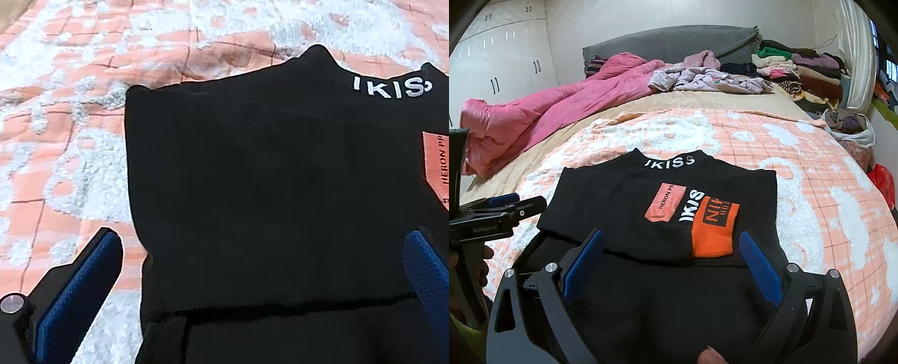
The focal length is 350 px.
Input: What's the depth to the spot at pixel [263, 153] (centimeters)?
Output: 22.6
Input: I need the actual distance from the spot at pixel [220, 165] to the orange-and-white blanket at pixel [46, 128], not the on-screen one. Report lengths in centimeters.
Output: 14.0
Input: Tell me the distance from the camera to the orange-and-white blanket at pixel [46, 128]. Report lengths in centimeters.
Output: 24.2
Input: Identify whichever of the spot at pixel [330, 332] and the spot at pixel [220, 165] lies farther from the camera.
Output: spot at pixel [220, 165]
Input: Quick one: depth of the spot at pixel [169, 279] (centimeters)?
Output: 17.2
